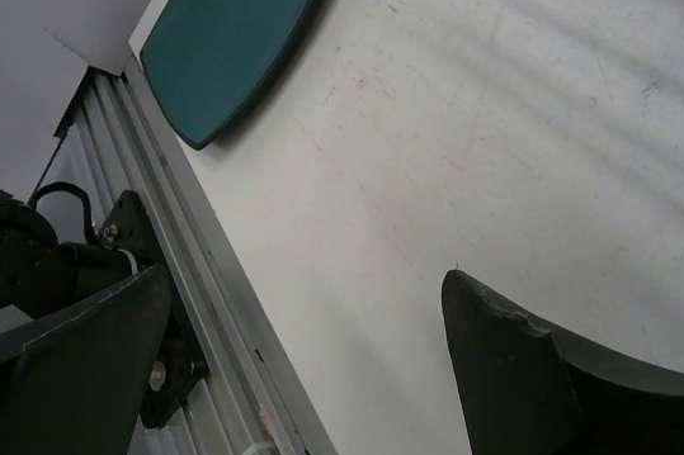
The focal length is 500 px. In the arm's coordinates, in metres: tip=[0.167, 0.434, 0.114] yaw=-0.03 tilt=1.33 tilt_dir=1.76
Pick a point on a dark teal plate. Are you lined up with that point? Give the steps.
Dark teal plate: at (225, 29)
Where the gripper would land if lowered vertically: (453, 322)
Error right in the picture ≈ -0.141 m
Error up in the picture ≈ 0.222 m
Picture right, in the arm's axes = (cos(yaw), sin(yaw)) = (cos(-0.03), sin(-0.03)) = (1.000, -0.030)
Picture up, in the arm's axes = (-sin(yaw), cos(yaw)) = (0.030, 1.000)
Move = error right × picture right + error up × picture up = -0.141 × (1.000, -0.030) + 0.222 × (0.030, 1.000) = (-0.134, 0.226) m
Target = tip + move = (0.167, 0.434) + (-0.134, 0.226) = (0.033, 0.660) m
Length of the move = √((-0.134)² + 0.226²) = 0.263 m
Lined up (within 0.02 m)? 0.263 ≥ 0.02, so no
